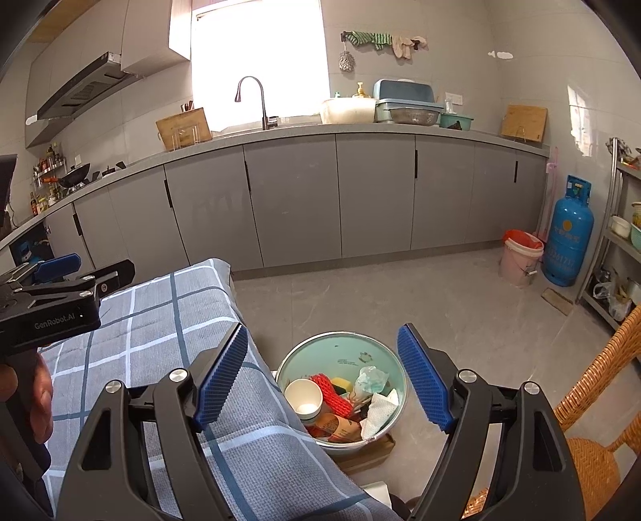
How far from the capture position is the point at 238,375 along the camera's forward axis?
0.270 meters

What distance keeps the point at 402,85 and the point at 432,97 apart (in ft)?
0.724

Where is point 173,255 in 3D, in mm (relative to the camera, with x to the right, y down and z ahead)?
(-826, -42, 1212)

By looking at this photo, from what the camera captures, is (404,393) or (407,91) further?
(407,91)

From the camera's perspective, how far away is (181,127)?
4.049 ft

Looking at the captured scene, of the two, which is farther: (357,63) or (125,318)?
(357,63)

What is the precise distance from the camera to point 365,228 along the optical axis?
4.171 ft

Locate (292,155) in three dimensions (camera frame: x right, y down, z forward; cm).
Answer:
(-13.1, -49.1, 104.5)

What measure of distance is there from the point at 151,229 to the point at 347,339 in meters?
1.227

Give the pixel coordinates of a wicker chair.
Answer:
[587,388]

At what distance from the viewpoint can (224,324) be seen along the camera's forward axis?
356 mm

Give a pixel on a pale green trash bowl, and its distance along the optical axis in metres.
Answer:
[345, 353], 0.471 metres

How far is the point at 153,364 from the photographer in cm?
27.8

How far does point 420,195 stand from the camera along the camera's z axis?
3.959 ft

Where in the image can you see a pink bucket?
(521,256)

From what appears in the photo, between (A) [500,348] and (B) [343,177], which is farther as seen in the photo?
(B) [343,177]

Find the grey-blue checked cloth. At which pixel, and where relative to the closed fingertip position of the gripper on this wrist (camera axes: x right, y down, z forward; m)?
(160, 321), offset (-0.282, 0.065, 0.230)

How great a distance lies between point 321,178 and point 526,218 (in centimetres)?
154.1

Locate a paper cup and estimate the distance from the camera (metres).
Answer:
[303, 399], 0.380 metres

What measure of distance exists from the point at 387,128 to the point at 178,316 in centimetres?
111.2

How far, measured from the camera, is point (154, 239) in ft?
3.763

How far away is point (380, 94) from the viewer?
1214 millimetres

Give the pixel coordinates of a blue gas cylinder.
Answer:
(571, 236)
